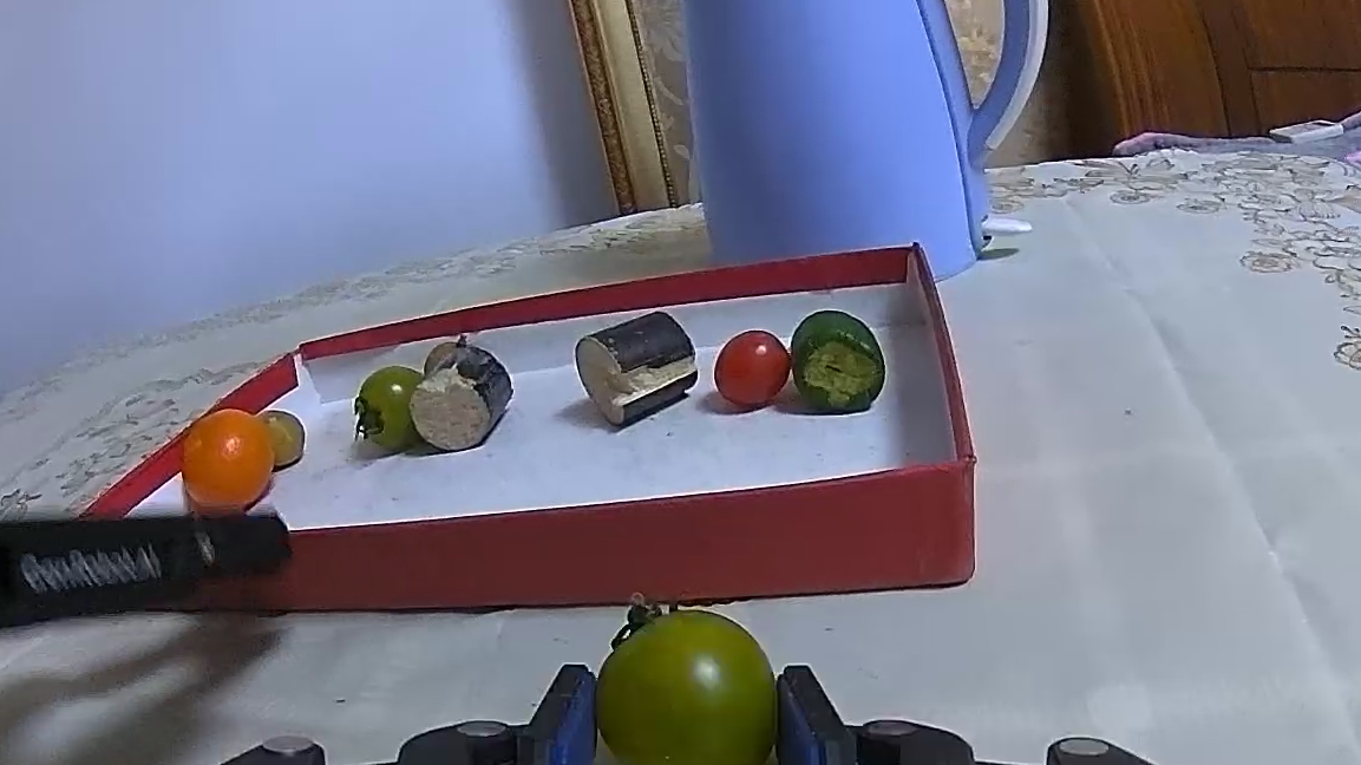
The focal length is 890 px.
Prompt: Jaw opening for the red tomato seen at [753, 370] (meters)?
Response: That'd be about 0.027 m.

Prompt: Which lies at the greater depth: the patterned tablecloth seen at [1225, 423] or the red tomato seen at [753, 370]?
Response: The red tomato is deeper.

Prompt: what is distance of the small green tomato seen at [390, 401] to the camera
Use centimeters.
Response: Estimated at 34.5 cm.

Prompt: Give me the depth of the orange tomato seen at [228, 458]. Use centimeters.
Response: I'd estimate 32.7 cm.

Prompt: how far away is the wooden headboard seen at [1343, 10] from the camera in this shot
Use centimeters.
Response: Roughly 93.0 cm.

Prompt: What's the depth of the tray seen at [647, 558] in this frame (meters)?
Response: The camera is 0.219 m from the tray seen at [647, 558].

